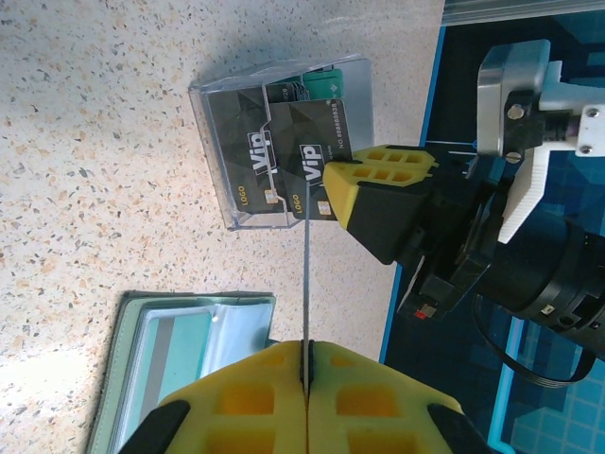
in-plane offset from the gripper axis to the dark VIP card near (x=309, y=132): right by 0 millimeters, up by 21 millimeters
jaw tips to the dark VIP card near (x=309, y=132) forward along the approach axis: 161 millimeters
